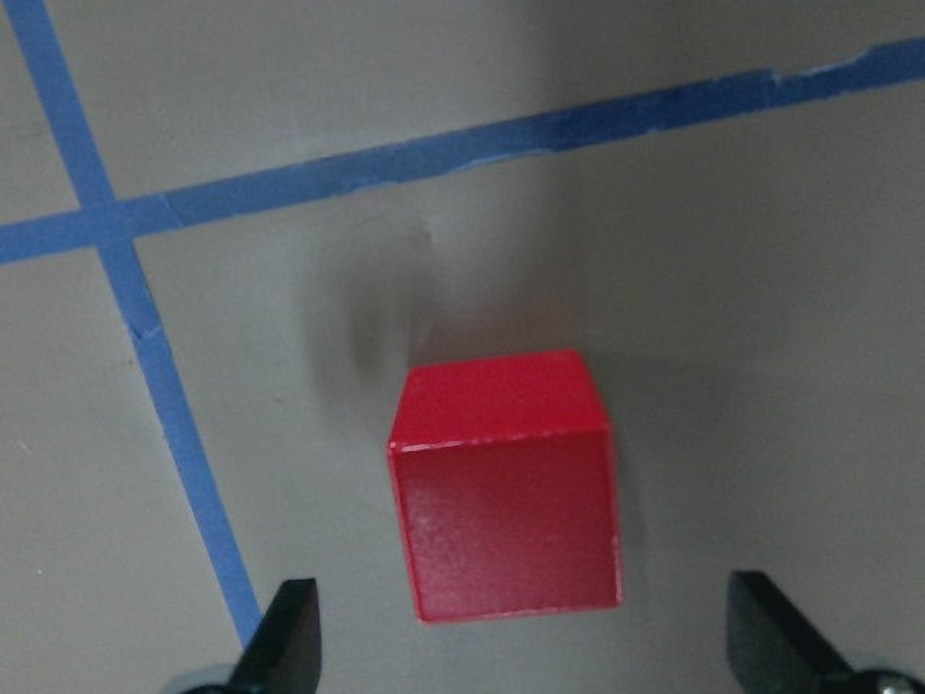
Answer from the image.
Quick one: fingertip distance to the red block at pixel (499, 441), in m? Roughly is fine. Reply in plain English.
The red block at pixel (499, 441) sits 0.04m from the gripper's fingertips.
